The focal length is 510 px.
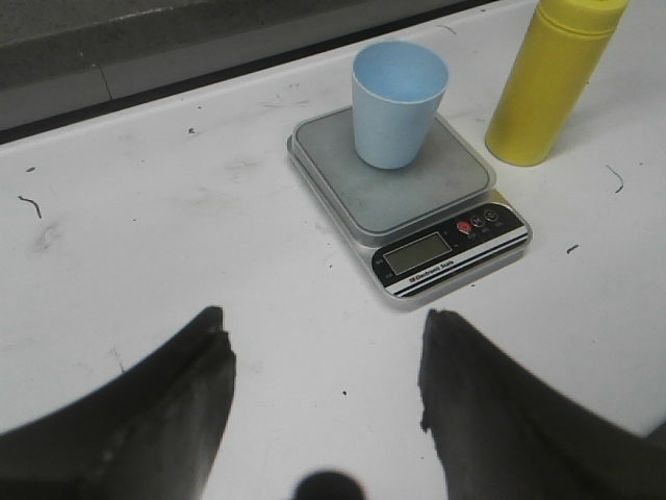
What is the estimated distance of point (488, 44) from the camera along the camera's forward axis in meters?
0.637

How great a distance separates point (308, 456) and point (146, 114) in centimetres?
36.8

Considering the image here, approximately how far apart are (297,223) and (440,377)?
348 millimetres

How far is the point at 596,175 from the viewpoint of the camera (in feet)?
1.663

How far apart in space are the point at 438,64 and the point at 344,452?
0.292 metres

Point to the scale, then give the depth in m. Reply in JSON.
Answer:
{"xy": [415, 198], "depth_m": 0.427}

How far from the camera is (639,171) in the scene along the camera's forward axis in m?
0.513

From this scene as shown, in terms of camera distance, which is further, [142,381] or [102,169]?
[102,169]

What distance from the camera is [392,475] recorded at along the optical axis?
12.99 inches

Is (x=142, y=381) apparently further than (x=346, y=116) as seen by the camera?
No

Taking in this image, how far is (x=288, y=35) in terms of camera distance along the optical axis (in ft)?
1.877

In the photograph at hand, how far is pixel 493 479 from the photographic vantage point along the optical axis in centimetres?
8.3

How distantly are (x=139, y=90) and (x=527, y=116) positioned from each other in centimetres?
38.3

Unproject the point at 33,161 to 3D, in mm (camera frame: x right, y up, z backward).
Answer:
(-277, 60, -475)

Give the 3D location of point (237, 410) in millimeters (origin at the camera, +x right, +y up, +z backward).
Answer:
(-65, -125, -349)

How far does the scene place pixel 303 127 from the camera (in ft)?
1.541

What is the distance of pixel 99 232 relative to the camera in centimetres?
43.1

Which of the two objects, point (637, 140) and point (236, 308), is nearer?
point (236, 308)
